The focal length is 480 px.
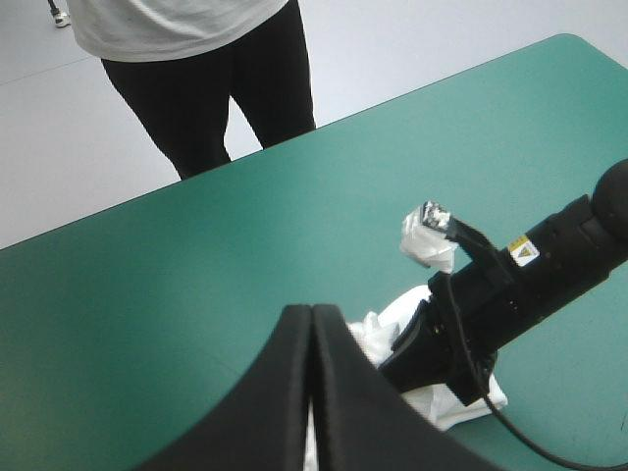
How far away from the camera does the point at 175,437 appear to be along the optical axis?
18.97 inches

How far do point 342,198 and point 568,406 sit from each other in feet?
1.117

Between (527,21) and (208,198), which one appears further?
(527,21)

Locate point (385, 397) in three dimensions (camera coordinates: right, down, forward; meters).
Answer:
(0.012, 0.029, 0.077)

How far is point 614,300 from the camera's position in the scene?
54.3 cm

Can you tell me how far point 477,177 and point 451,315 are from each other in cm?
33.4

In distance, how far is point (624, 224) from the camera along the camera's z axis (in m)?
0.328

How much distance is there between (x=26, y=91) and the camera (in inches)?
84.64

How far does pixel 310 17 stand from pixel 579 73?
1.801m

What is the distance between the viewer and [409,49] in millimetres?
2165

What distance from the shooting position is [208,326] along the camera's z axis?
1.802 ft

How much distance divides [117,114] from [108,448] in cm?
178.4

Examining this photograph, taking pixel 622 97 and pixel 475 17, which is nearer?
pixel 622 97

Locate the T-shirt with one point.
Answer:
[392, 329]

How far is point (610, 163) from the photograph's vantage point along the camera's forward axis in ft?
2.178

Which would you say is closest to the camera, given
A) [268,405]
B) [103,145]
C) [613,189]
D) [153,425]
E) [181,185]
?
[268,405]

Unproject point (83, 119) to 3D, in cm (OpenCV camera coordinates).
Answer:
(-93.2, -38.1, 202.1)

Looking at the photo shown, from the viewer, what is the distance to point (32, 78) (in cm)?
220.4
